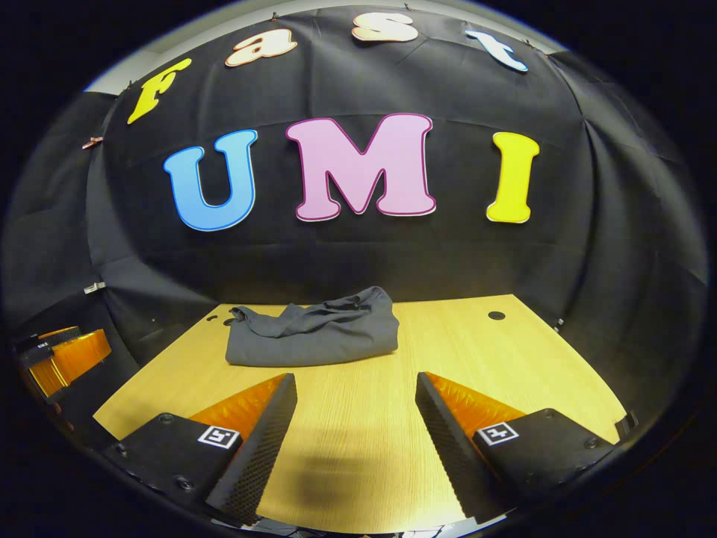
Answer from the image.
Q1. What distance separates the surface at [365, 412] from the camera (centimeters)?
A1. 35.7 centimeters.

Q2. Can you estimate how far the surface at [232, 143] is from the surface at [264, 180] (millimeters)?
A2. 161 millimeters.

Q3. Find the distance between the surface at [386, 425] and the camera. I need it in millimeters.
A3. 323 millimeters.

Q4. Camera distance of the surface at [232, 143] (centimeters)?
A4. 50.3 centimeters.

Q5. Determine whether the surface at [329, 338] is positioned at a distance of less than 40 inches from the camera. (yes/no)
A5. Yes.

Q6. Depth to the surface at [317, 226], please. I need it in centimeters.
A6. 63.4 centimeters.

